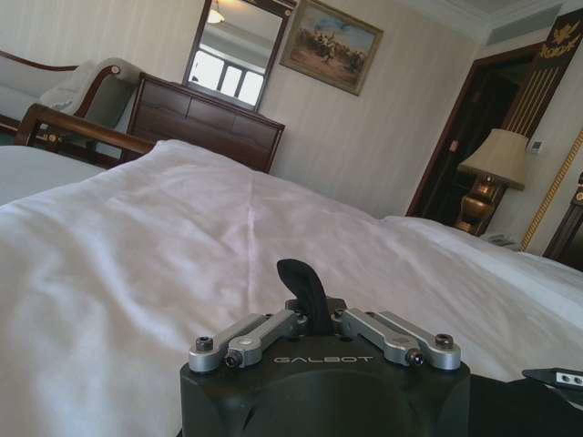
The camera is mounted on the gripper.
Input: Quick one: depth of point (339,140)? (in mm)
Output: 3506 millimetres.
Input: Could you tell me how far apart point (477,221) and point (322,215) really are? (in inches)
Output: It's about 74.6 inches.
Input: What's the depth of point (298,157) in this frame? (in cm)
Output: Roughly 349.6 centimetres from the viewpoint.
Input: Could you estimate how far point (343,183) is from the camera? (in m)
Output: Maybe 3.626 metres.
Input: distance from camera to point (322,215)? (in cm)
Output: Point (322,215) sits about 98.3 centimetres away.
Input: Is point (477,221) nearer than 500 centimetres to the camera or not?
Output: yes
